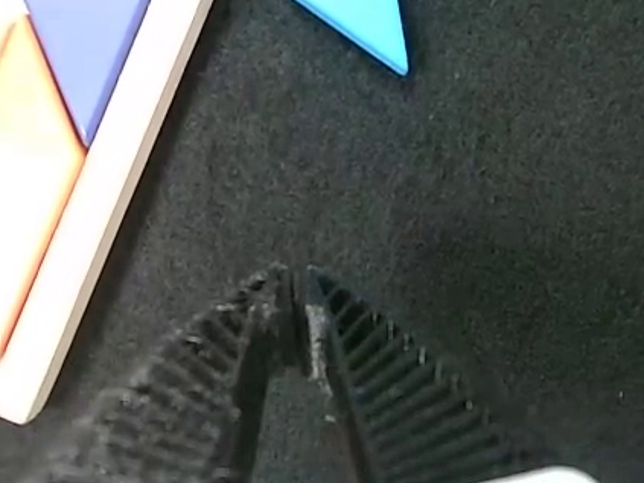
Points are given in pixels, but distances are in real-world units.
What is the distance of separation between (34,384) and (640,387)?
138mm

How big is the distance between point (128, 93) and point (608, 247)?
11.5 cm

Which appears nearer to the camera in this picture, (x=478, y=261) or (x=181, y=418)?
(x=181, y=418)

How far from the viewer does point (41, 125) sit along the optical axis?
0.155m

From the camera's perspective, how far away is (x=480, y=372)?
16.2 centimetres

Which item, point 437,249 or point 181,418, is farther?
point 437,249

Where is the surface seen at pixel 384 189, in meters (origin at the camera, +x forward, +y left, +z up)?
(0.159, -0.014, 0.012)

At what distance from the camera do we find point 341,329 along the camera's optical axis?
0.118 m

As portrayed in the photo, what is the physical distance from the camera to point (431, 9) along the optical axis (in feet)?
0.511

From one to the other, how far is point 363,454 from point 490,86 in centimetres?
9.6

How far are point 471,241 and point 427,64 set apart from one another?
0.138 ft

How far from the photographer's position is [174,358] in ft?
0.352

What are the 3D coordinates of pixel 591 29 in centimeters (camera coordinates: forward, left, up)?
(15.5, -6.2, 4.9)

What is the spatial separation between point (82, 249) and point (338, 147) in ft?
0.203

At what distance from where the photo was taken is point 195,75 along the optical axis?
0.159m

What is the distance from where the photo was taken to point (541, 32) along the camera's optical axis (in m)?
0.155

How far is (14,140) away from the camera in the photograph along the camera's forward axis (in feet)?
0.510

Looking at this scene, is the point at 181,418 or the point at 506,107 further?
the point at 506,107

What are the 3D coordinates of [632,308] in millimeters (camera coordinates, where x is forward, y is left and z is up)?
(160, -72, -15)

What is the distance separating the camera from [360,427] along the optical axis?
9.6 centimetres

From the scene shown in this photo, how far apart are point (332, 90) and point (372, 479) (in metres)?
0.095
